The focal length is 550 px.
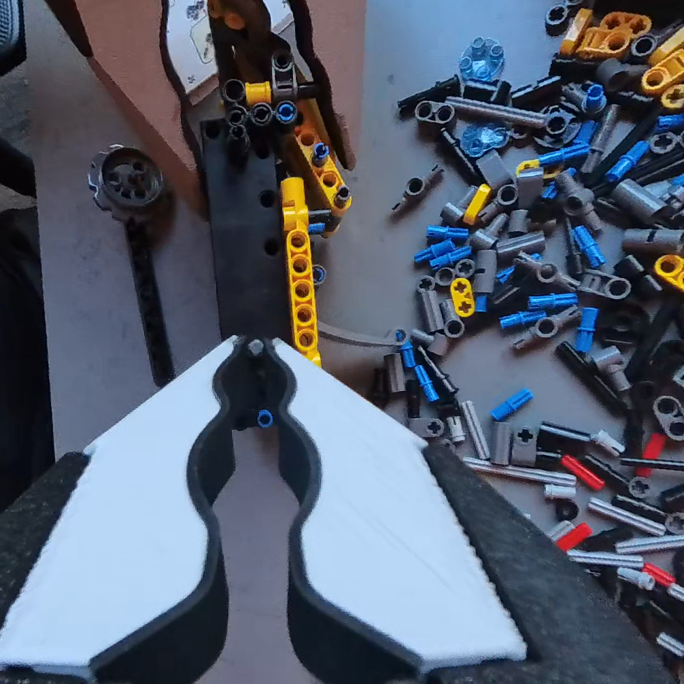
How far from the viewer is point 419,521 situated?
8.2 centimetres

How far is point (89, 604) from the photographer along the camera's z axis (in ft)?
0.20

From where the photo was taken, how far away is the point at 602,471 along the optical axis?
0.679ft

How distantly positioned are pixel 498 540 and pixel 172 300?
0.23m

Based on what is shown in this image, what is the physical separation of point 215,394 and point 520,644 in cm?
6.9

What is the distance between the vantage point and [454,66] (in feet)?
0.79

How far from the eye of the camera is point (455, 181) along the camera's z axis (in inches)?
9.32

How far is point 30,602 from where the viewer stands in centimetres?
6.1

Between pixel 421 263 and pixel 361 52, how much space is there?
0.08m

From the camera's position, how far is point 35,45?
1.048 ft

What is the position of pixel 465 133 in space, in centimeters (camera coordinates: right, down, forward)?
(4.5, -7.8, 23.3)

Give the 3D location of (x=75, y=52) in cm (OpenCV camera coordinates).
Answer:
(-15.3, -16.1, 30.9)

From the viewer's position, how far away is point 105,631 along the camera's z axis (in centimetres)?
5.9

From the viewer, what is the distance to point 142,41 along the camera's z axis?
0.17 m

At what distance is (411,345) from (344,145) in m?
0.08

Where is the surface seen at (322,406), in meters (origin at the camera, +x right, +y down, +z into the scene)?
(-0.005, 0.014, 0.108)
